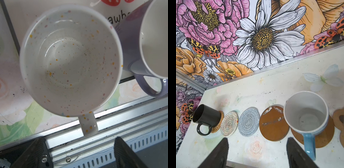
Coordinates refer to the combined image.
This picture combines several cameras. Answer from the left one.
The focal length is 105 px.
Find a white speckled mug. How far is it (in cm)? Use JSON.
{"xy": [71, 59], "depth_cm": 17.1}
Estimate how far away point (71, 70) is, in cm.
17.5
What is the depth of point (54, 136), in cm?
22.1
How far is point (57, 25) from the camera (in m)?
0.099
